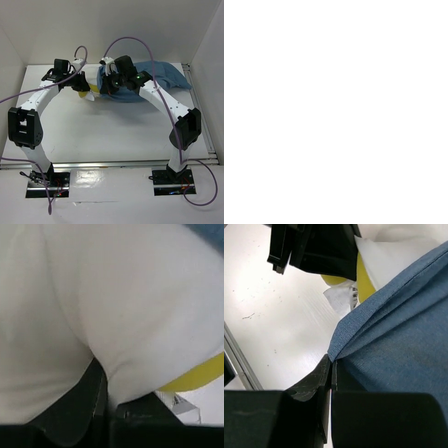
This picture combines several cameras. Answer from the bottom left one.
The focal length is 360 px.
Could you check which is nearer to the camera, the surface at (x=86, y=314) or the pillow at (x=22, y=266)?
surface at (x=86, y=314)

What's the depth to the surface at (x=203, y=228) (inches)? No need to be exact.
4

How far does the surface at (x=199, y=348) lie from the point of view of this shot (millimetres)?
105

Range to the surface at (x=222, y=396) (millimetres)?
374

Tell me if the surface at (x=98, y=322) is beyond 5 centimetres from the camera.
Yes

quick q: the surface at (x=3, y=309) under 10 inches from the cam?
Yes

